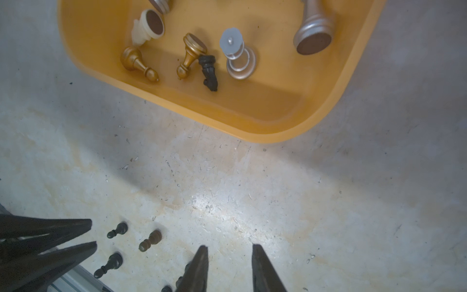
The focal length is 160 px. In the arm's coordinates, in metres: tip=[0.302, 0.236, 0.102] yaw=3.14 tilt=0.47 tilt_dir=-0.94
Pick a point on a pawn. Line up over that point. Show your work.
Pawn: at (122, 227)
Where the gripper would land: (255, 194)
Gap right in the picture ≈ -0.186 m
Gap up in the picture ≈ -0.061 m
Picture right, in the arm's axes = (cos(yaw), sin(yaw)) = (cos(3.14), sin(3.14)) = (-1.000, 0.002)
Picture up, in the arm's axes = (-sin(yaw), cos(yaw)) = (-0.002, -1.000)
Move = gap right * picture right + gap up * picture up = -0.186 * (-1.000, 0.002) + (-0.061) * (-0.002, -1.000) = (0.186, 0.061) m
New position = tip + move = (0.302, 0.236) + (0.186, 0.061) = (0.488, 0.297) m
Length of the move = sqrt(0.186^2 + 0.061^2) = 0.196 m
Lined up to begin with (within 0.02 m)? 0.196 >= 0.02, so no
